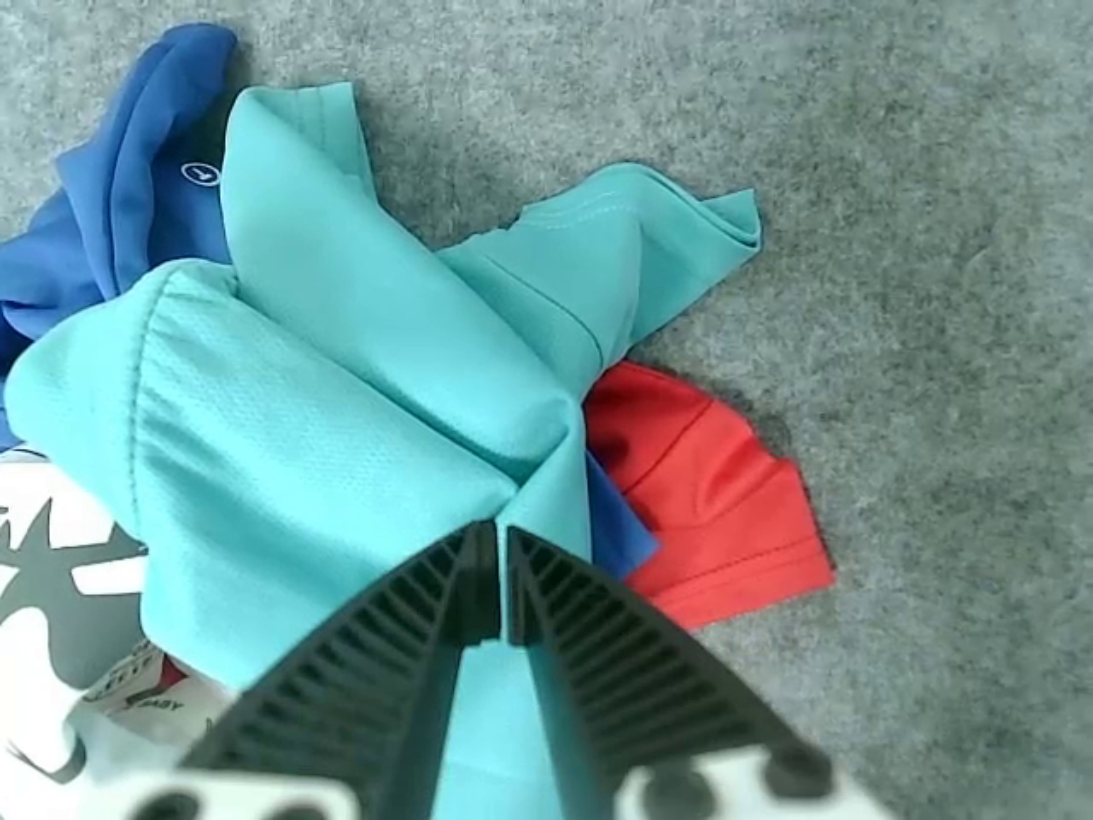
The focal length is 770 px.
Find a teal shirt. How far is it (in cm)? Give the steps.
Position in the image: (422, 376)
Edges: (171, 263), (585, 491)
Size in the image = sqrt((585 - 171)^2 + (491 - 263)^2) = 473 px
True size: about 10.0 cm
Distance from the camera = focal length * true size / size in the image = 770 * 10.0 / 473 = 16.3 cm
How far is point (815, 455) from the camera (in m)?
0.256
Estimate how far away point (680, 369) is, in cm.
25.8
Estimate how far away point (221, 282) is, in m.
0.167
